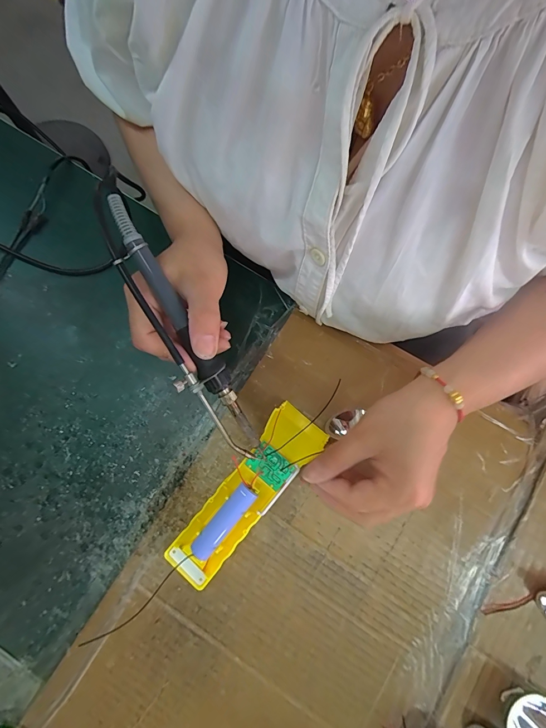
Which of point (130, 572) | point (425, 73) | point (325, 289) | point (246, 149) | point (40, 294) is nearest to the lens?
point (425, 73)

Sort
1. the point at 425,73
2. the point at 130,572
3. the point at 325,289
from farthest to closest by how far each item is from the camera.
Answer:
1. the point at 130,572
2. the point at 325,289
3. the point at 425,73

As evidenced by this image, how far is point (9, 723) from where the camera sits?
0.810 feet

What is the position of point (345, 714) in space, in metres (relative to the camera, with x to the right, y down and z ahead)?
(0.057, 0.274, 0.261)

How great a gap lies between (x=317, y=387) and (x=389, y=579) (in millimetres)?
173

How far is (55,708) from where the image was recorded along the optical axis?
0.814ft

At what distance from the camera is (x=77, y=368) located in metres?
0.312

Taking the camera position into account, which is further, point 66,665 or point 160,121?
point 66,665

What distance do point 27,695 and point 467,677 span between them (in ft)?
1.118

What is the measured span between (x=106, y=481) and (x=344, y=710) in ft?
0.873

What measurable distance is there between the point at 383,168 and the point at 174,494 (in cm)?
28.3

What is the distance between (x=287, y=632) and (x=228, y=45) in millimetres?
399

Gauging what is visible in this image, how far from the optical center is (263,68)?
173 mm

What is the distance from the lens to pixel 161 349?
230mm

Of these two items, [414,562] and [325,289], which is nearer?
[325,289]

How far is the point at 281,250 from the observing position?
0.243 meters

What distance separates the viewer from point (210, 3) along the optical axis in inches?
6.32

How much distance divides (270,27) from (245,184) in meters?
0.073

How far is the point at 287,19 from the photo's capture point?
154 millimetres

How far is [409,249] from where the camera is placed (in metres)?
0.202

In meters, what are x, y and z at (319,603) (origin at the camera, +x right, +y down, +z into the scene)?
(0.039, 0.199, 0.277)

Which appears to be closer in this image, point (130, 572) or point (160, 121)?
point (160, 121)

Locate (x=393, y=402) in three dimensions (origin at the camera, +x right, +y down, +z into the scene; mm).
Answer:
(85, 27, 236)
